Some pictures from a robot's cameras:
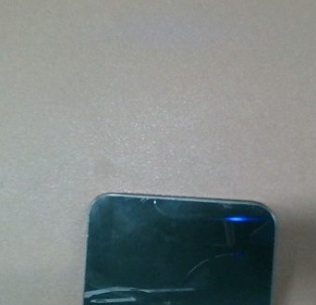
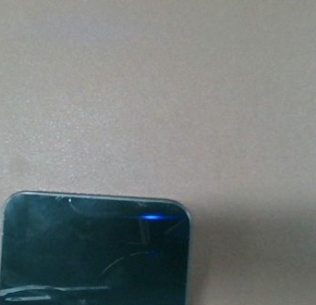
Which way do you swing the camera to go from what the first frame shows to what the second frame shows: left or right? right
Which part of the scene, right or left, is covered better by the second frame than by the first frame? right
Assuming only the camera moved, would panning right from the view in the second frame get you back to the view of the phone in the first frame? no
